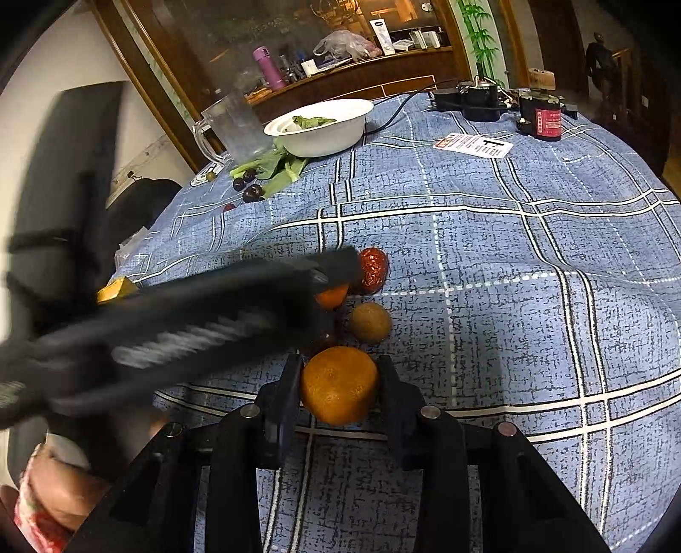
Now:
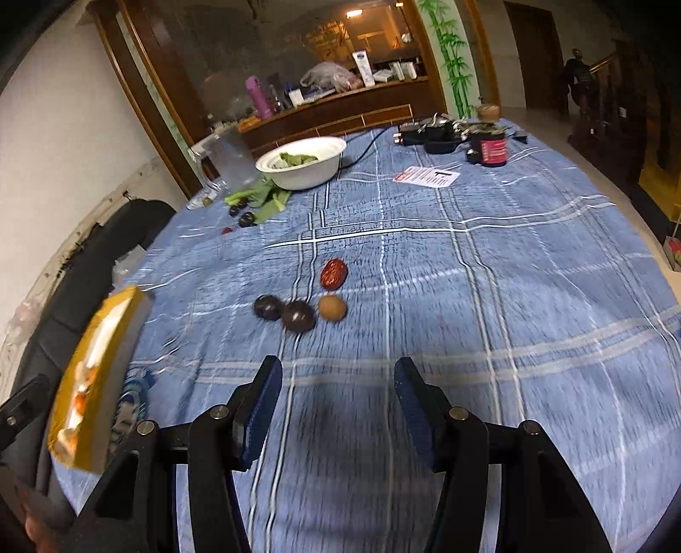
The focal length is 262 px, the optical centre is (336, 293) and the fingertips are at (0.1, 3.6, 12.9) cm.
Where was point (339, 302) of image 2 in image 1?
[379, 313]
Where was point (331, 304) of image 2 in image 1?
[368, 316]
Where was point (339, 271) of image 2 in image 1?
[378, 264]
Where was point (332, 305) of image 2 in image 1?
[370, 318]
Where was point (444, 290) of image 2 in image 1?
[528, 301]
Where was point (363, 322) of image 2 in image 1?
[416, 346]
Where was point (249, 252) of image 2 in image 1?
[254, 235]
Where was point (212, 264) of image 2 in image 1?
[209, 249]
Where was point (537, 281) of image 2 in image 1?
[634, 296]
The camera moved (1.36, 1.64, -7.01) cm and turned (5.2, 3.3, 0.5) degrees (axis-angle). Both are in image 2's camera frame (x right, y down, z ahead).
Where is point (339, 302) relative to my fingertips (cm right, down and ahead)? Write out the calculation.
Match in image 1: (379, 313)
Lens distortion: small
Corrected for the turn = (379, 313) rotated by (-5.2, -3.3, -0.5) degrees = (364, 337)
Parallax in y = 337 - 302 = 35 px
Pixels from centre = 337 - 293 = 44 px
Depth = (focal length * move down - pixels from centre * move ahead) / parallax = (262 * 1.64 - 44 * (-7.01)) / 35 = (429.68 - (-308.44)) / 35 = 738.12 / 35 = 21.1 cm
Right of the camera = (x - centre x) * depth / focal length = (339 - 336) * 21.1 / 262 = 0.2 cm
Down from the camera = (y - centre y) * depth / focal length = (302 - 293) * 21.1 / 262 = 0.7 cm
From the fingertips = (right, down, depth) - fingertips = (0.2, 0.7, 21.1) - (0.1, 3.6, 12.9) = (0.1, -2.9, 8.2) cm
Between the fingers? no
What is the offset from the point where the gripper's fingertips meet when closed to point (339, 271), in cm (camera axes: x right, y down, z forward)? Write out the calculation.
Match in image 1: (378, 264)
Lens distortion: small
Corrected for the turn = (378, 264) rotated by (-5.2, -3.3, -0.5) degrees = (362, 288)
Parallax in x = 362 - 339 = 23 px
Pixels from centre = 362 - 336 = 26 px
Depth = (focal length * move right - pixels from centre * move ahead) / parallax = (262 * 1.36 - 26 * (-7.01)) / 23 = (356.32 - (-182.26)) / 23 = 538.58 / 23 = 23.4 cm
Right of the camera = (x - centre x) * depth / focal length = (339 - 336) * 23.4 / 262 = 0.3 cm
Down from the camera = (y - centre y) * depth / focal length = (271 - 293) * 23.4 / 262 = -2.0 cm
From the fingertips = (right, down, depth) - fingertips = (0.3, -2.0, 23.4) - (0.1, 3.6, 12.9) = (0.2, -5.6, 10.5) cm
Between the fingers? no
